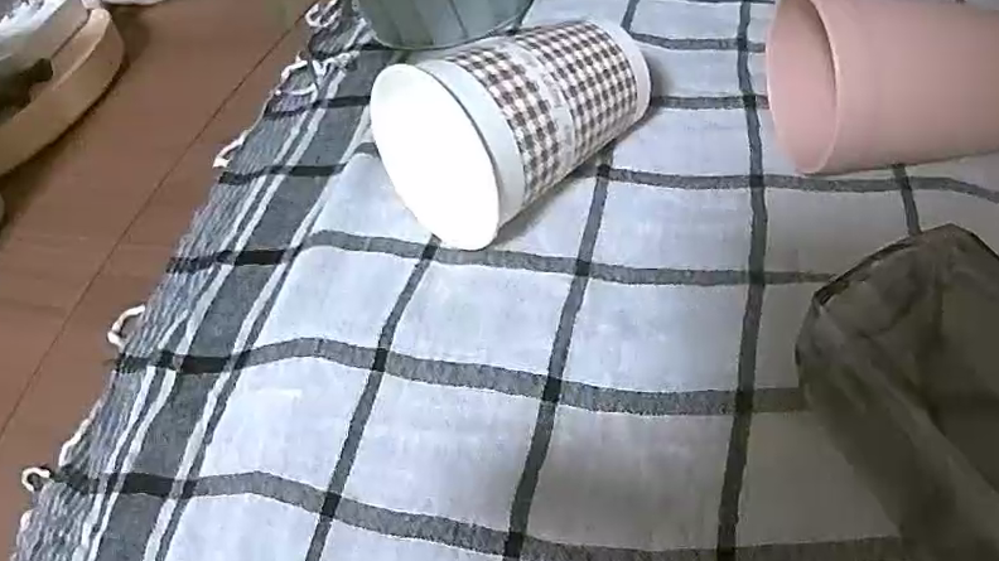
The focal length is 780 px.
[request] After rotating the image a quarter turn to the right, would the patterned white cup near column 479, row 129 sit above or below the pink cup near column 872, row 77?
[reply] above
[request] If this image were projected onto a thin translucent screen, which side of the pink cup near column 872, row 77 would the patterned white cup near column 479, row 129 seem to be on, left or right, to someone standing behind the screen?
[reply] right
